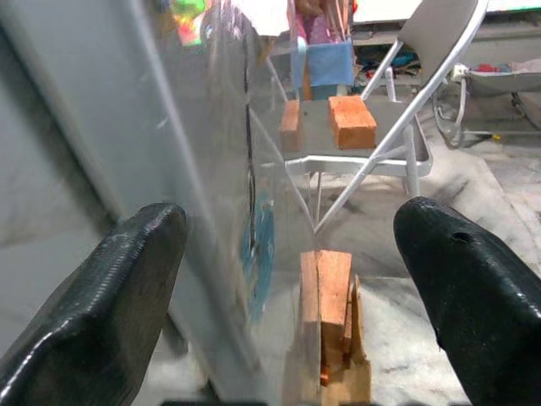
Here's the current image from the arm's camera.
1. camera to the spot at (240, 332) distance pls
around 16.2 cm
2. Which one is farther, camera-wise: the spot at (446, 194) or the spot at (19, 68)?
the spot at (446, 194)
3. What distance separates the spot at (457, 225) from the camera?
around 8.0 cm
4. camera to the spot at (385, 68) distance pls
around 104.0 cm
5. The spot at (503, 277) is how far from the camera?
around 6.2 cm
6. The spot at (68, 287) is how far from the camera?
around 6.2 cm
